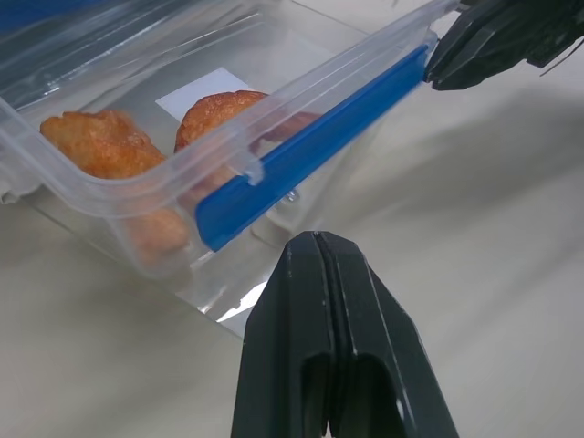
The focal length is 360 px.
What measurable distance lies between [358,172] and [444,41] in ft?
0.31

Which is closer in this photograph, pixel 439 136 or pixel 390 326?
pixel 390 326

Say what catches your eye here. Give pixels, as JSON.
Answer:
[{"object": "clasp", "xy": [300, 156]}]

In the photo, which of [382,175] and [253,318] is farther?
[382,175]

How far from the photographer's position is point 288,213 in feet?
0.70

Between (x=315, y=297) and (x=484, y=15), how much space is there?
0.530 ft

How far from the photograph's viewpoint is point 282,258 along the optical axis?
7.9cm

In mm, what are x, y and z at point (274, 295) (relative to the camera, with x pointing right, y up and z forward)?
(-3, -14, 70)

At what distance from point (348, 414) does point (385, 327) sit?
17 millimetres

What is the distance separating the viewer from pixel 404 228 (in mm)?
218

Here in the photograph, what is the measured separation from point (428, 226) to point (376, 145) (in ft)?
0.23

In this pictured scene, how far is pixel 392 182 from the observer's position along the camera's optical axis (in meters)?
0.24

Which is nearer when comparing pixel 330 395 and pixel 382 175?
pixel 330 395

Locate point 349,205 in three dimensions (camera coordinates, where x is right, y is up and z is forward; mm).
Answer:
(36, 9, 223)

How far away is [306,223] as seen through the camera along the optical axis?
0.21 m

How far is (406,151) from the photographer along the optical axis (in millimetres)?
254

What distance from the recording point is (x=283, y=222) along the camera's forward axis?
211 millimetres

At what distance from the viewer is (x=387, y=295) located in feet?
0.23
